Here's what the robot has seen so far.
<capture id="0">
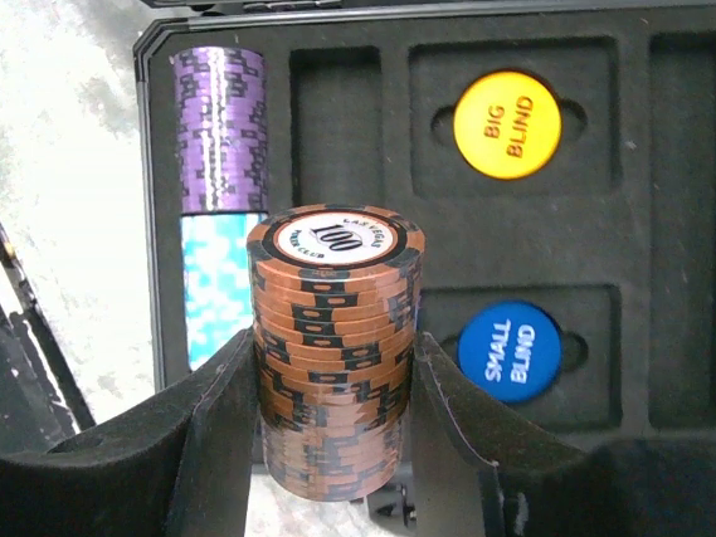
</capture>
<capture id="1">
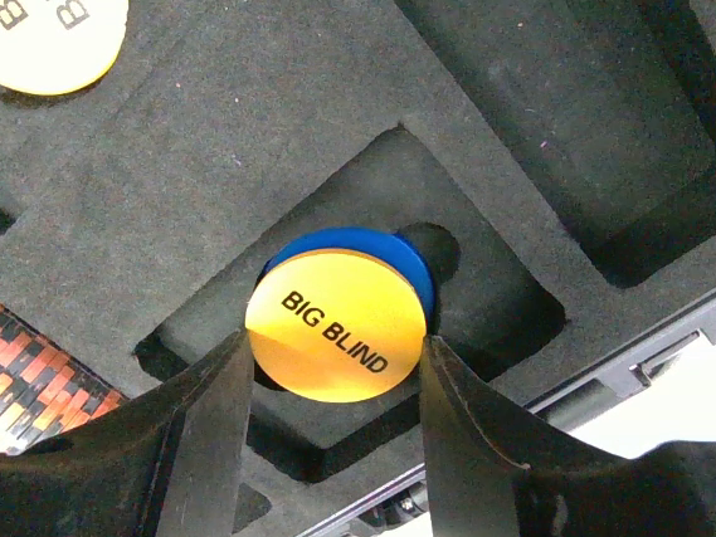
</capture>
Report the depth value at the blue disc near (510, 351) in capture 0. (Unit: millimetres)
Approx. 259 millimeters
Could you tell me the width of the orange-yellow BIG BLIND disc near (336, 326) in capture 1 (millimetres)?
Approx. 46 millimeters
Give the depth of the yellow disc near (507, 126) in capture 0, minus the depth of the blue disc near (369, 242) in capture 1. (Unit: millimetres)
117 millimeters
